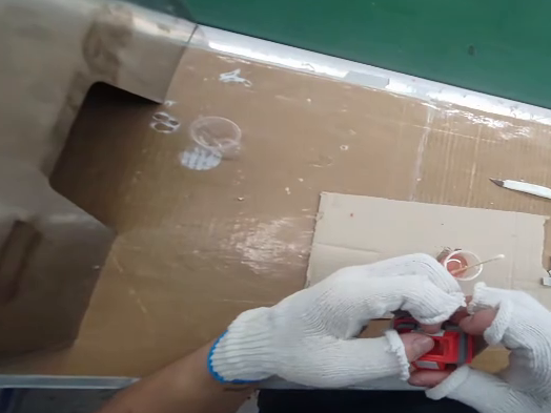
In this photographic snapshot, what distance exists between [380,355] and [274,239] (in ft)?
0.650

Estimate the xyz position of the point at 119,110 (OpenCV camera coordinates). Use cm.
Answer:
(-11.9, -10.5, 38.5)

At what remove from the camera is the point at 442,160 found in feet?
1.069

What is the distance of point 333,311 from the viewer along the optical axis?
0.532 ft

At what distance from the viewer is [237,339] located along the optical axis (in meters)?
0.209

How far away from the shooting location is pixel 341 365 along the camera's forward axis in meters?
0.156

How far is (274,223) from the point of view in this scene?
13.27 inches

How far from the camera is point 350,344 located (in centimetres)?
16.2

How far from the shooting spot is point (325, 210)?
328 mm

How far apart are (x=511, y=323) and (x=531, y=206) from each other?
25.4 cm

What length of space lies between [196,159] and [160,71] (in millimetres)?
101

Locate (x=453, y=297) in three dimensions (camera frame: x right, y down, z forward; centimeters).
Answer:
(8.4, 6.1, 14.5)

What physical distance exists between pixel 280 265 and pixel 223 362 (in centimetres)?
13.2

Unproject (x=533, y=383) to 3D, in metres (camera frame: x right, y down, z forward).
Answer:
(0.116, 0.114, 0.116)

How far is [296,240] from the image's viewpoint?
1.080 ft

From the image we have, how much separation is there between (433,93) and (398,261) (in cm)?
29.4

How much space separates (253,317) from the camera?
0.220 meters
